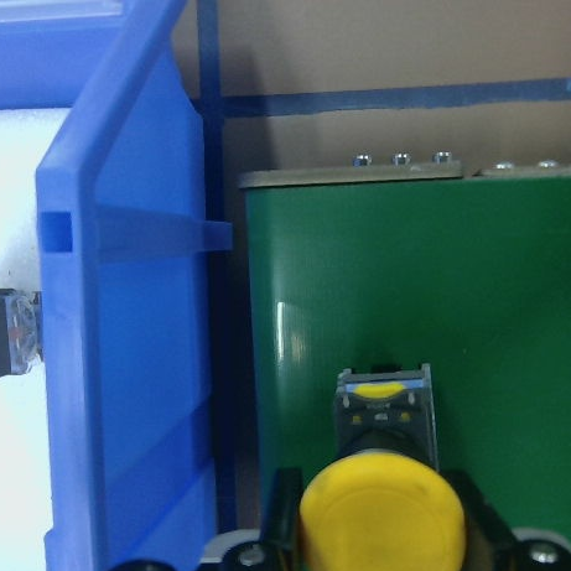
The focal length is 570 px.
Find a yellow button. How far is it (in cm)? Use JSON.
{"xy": [382, 517], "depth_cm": 12.7}
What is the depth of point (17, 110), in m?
0.258
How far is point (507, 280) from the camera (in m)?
0.199
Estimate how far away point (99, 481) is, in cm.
15.4
